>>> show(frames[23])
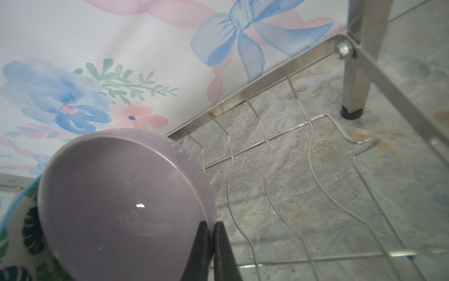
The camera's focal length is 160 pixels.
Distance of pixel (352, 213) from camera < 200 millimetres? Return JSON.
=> {"value": true}
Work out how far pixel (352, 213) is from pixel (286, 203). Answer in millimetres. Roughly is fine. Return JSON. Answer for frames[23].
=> {"value_mm": 48}
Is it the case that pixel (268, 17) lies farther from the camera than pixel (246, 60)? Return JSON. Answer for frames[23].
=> {"value": false}
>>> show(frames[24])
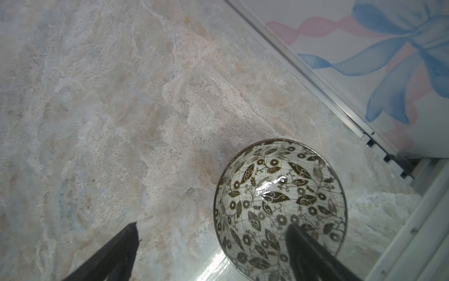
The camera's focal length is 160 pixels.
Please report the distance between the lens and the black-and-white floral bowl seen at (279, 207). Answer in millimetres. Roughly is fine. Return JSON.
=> {"value_mm": 180}
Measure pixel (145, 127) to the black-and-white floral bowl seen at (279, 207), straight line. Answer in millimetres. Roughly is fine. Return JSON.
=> {"value_mm": 184}
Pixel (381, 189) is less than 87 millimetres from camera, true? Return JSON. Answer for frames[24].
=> {"value": false}
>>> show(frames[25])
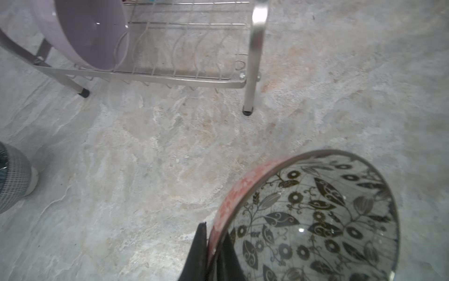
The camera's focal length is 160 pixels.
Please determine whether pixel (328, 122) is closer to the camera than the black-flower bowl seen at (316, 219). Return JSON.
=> {"value": false}
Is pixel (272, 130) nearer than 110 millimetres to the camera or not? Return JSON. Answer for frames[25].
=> {"value": false}
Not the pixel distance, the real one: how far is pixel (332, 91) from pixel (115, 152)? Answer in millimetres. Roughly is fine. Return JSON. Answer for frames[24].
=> {"value_mm": 295}
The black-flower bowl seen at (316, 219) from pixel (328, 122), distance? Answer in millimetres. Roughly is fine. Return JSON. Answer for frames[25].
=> {"value_mm": 160}
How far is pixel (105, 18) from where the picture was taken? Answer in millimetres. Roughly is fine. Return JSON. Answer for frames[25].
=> {"value_mm": 238}
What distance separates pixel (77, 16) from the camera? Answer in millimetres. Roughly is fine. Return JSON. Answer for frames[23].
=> {"value_mm": 170}
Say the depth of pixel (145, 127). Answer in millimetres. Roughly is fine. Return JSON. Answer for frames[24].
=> {"value_mm": 197}
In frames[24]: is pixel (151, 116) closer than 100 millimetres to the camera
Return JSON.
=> {"value": false}
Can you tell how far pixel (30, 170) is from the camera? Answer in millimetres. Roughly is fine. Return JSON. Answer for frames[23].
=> {"value_mm": 419}
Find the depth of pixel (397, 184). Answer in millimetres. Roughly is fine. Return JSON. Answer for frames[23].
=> {"value_mm": 117}
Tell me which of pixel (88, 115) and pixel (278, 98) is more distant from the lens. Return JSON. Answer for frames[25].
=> {"value": "pixel (88, 115)"}
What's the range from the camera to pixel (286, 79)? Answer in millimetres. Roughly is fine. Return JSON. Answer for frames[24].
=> {"value_mm": 207}
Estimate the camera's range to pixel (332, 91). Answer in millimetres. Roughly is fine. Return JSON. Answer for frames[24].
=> {"value_mm": 216}
